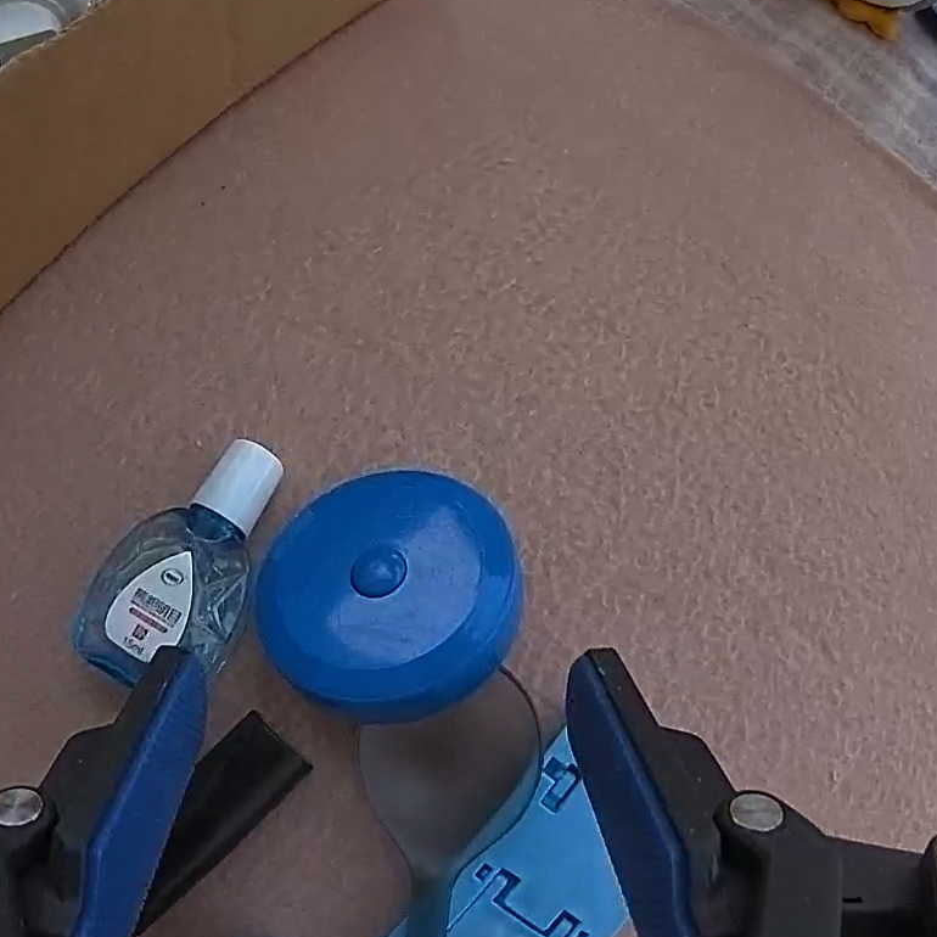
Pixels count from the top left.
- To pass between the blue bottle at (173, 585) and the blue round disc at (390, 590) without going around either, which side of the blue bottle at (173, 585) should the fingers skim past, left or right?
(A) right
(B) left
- (A) right
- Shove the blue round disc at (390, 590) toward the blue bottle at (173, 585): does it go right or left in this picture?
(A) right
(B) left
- (B) left
